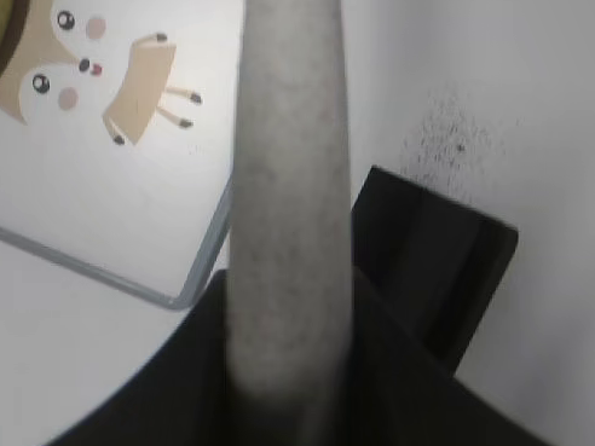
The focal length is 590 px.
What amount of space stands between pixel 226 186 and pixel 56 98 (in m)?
0.11

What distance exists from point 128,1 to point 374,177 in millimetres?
166

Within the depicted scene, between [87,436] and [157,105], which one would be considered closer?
[87,436]

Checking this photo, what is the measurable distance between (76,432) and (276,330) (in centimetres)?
2.7

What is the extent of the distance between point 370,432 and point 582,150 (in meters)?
0.29

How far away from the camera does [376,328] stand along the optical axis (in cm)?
9.3

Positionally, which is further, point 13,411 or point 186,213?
point 13,411

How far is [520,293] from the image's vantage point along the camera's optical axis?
0.34m

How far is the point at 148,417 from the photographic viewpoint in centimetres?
7.1

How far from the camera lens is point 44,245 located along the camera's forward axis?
0.35 m

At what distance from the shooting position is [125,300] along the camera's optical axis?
35.2 cm

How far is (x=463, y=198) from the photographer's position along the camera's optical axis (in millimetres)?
330

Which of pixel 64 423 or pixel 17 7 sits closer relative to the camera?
pixel 17 7

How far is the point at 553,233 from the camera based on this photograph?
1.082 feet

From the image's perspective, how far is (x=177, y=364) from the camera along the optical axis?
0.274 feet

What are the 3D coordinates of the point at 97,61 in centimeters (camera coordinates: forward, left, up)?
(32.7, 11.1, 9.0)

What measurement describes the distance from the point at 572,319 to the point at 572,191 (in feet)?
0.23

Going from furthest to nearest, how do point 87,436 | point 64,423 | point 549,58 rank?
point 64,423, point 549,58, point 87,436

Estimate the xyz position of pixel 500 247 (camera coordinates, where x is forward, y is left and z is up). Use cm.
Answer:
(21.8, -7.4, -0.9)

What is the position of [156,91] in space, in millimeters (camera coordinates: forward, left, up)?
(327, 79, 74)

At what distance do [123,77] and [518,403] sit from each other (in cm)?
28.8

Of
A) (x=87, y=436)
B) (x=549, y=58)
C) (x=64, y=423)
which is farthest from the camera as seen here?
(x=64, y=423)

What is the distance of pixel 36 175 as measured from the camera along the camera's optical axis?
0.34 m
